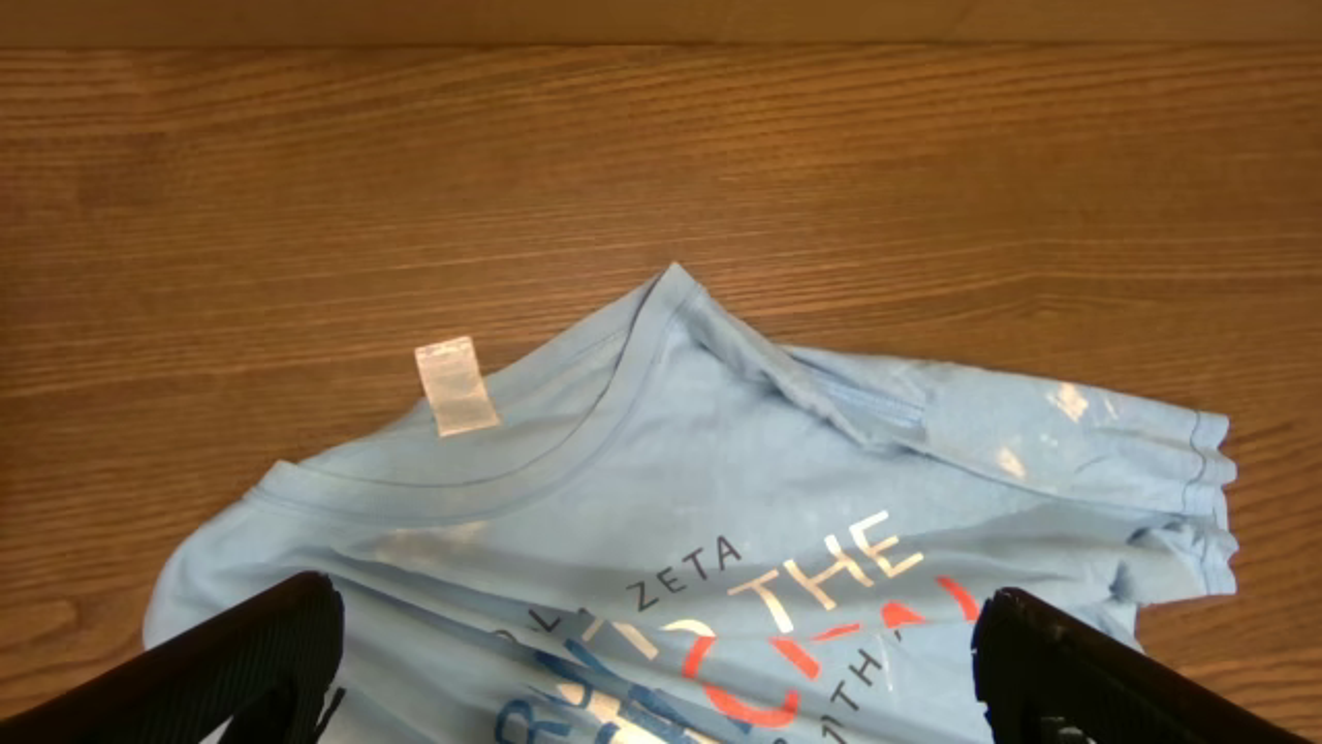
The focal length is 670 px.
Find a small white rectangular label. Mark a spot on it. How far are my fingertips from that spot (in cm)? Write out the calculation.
Where the fingertips would meet: pixel (655, 611), depth ~ 9.5 cm
Small white rectangular label: pixel (447, 360), depth ~ 32.0 cm
Forward = object depth - fingertip depth = 32.0 - 9.5 = 22.5 cm
Right of the fingertips ~ -10.1 cm
Down from the fingertips ~ -4.0 cm
Total distance = sqrt(forward**2 + right**2 + down**2) = sqrt(22.5**2 + (-10.1)**2 + (-4.0)**2) = 25.0 cm
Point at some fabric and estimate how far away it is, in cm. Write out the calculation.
Pixel: (686, 561)
Opposite edges: (234, 505), (1223, 505)
Span in the image = 1223 - 234 = 989 px
Real span ~ 51.1 cm
Depth = focal length * real span / span in the image = 670 * 51.1 / 989 = 34.6 cm
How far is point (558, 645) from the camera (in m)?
0.295
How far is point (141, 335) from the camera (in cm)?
29.9
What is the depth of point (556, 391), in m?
0.321
